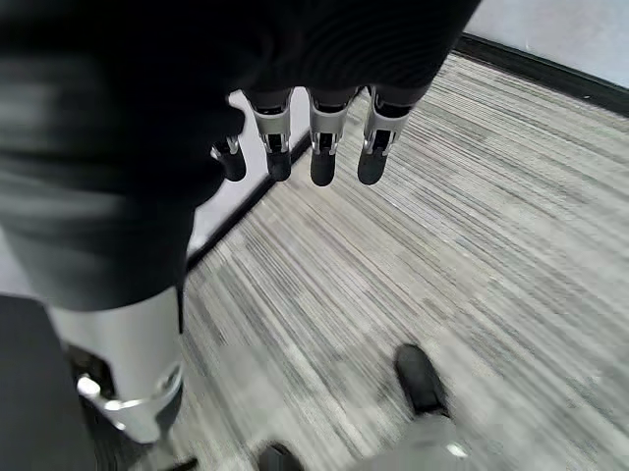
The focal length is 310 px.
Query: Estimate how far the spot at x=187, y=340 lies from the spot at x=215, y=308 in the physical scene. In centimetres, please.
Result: 10.5 centimetres
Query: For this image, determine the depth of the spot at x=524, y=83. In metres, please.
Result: 0.644 metres
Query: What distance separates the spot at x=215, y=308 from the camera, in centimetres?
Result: 75.9 centimetres
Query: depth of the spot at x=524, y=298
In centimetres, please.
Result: 53.2 centimetres
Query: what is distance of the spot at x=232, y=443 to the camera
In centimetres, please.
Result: 64.1 centimetres
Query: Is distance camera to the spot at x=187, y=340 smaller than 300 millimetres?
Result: nope
